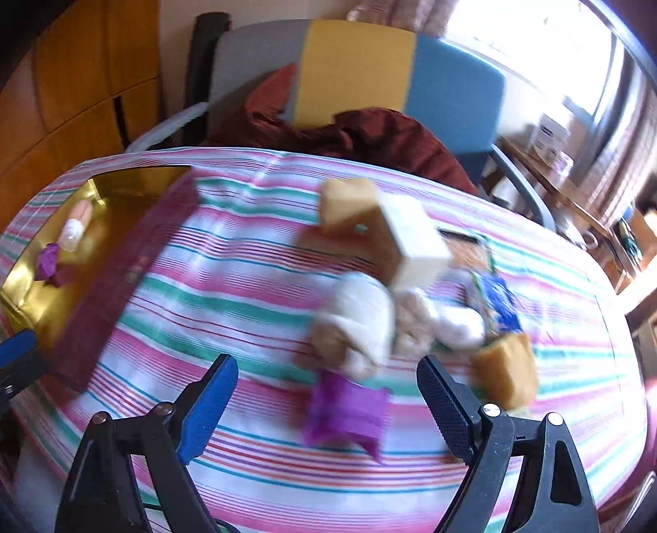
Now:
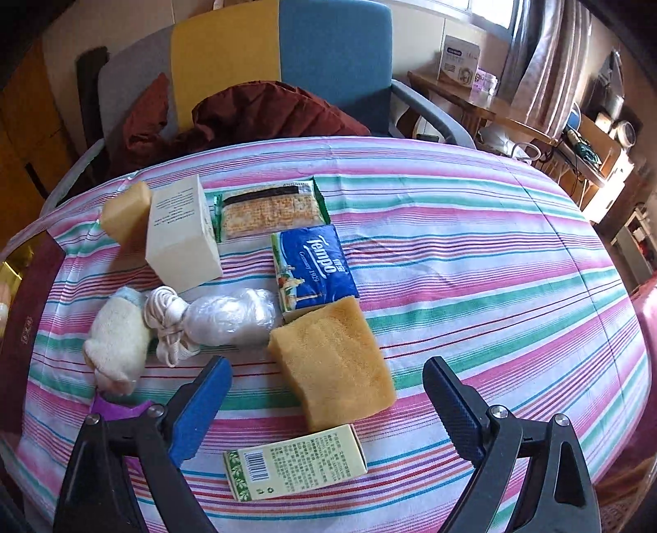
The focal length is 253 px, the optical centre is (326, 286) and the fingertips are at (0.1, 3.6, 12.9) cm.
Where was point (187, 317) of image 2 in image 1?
[443, 320]
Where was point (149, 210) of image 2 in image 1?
[381, 211]
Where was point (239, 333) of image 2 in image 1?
[474, 340]
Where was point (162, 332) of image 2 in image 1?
[411, 326]
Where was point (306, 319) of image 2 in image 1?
[511, 339]
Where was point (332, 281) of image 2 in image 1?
[512, 319]
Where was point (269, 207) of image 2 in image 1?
[460, 248]
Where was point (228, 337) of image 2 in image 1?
[466, 343]
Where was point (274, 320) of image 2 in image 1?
[483, 336]
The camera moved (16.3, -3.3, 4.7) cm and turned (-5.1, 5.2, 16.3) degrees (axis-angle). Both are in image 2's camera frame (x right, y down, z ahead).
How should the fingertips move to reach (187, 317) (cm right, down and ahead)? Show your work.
In image 1: (443, 320)
Lens distortion: too large to triangulate
Depth ≈ 14.1 cm
Right of the camera ≈ -8.8 cm
Down from the camera ≈ 2.0 cm
From the fingertips = (right, down, depth) - fingertips = (-8.8, 2.0, 14.1) - (0.1, 3.6, 12.9) = (-8.9, -1.6, 1.2) cm
Is that point where the fingertips would close? no
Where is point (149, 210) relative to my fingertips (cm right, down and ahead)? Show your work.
In image 1: (381, 211)
Lens distortion: too large to triangulate
Depth ≈ 18.6 cm
Right of the camera ≈ -16.5 cm
Down from the camera ≈ -7.1 cm
From the fingertips = (right, down, depth) - fingertips = (-16.5, -7.1, 18.6) - (0.1, 3.6, 12.9) = (-16.6, -10.7, 5.7) cm
Is that point where the fingertips would close? no
